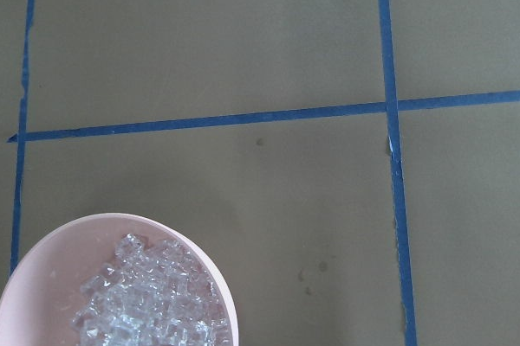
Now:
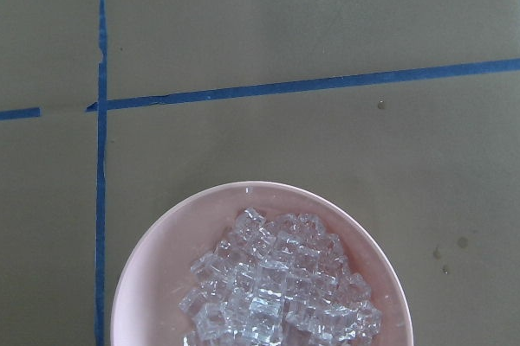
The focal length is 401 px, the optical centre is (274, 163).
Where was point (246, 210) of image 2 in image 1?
[128, 236]
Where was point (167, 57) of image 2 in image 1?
[79, 95]
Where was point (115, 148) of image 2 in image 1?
[31, 176]
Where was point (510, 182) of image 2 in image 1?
[365, 212]
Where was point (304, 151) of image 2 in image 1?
[192, 182]
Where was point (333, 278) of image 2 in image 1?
[197, 298]
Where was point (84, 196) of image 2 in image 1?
[2, 219]
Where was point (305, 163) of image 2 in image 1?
[193, 193]
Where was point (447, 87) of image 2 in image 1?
[315, 127]
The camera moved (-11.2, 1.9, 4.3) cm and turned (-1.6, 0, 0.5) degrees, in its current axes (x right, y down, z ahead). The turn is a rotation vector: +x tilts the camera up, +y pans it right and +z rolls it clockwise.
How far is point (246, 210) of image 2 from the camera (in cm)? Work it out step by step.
In image 1: (128, 236)
Lens distortion: small
With the camera's turn undone = (128, 236) rotated by (1.6, 0, -0.5) degrees = (129, 226)
Disparity in x = 129 − 246 = -117 px
Pixels from centre = 129 − 274 = -145 px
Depth = (focal length × move right − pixels from centre × move ahead) / disparity = (401 × (-11.2) − (-145) × 4.3) / (-117) = (-4491.2 − (-623.5)) / (-117) = -3867.7 / (-117) = 33.1 cm
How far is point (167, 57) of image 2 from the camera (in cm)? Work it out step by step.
In image 1: (79, 95)
Lens distortion: small
With the camera's turn undone = (79, 95) rotated by (1.6, 0, -0.5) degrees = (77, 85)
Disparity in x = 77 − 167 = -90 px
Pixels from centre = 77 − 274 = -197 px
Depth = (focal length × move right − pixels from centre × move ahead) / disparity = (401 × (-11.2) − (-197) × 4.3) / (-90) = (-4491.2 − (-847.1)) / (-90) = -3644.1 / (-90) = 40.5 cm
